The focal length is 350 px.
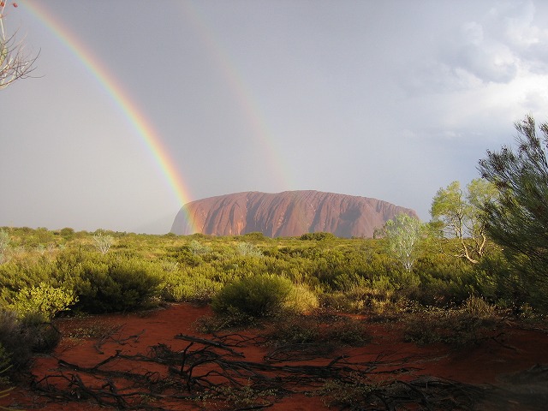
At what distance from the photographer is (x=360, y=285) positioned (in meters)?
9.87

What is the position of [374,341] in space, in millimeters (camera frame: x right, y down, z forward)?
(1711, 2308, 5941)

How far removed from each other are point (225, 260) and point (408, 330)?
34.0 ft

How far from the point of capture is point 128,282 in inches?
357

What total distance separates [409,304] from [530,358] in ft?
12.7

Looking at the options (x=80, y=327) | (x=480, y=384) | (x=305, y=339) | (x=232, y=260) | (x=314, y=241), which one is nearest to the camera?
(x=480, y=384)

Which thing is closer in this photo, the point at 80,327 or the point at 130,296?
the point at 80,327

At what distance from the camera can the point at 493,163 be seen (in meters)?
4.61

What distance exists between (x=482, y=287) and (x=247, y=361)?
4.92m

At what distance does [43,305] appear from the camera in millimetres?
7426

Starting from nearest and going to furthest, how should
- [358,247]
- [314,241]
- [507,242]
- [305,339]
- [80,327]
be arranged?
1. [507,242]
2. [305,339]
3. [80,327]
4. [358,247]
5. [314,241]

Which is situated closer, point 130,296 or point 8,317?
point 8,317

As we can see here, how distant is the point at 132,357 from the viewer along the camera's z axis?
16.8 feet

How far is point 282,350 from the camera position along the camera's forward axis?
556 cm

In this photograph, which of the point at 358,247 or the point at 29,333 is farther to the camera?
the point at 358,247

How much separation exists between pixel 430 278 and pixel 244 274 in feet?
18.9

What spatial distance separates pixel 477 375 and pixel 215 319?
5.23 metres

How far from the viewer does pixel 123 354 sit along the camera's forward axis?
216 inches

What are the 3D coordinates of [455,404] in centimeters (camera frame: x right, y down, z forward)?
(157, 172, 302)

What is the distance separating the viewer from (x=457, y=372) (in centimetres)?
413

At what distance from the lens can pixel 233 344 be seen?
6148 mm

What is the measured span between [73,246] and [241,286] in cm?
2421

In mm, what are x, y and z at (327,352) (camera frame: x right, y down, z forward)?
(847, 2324, 5531)
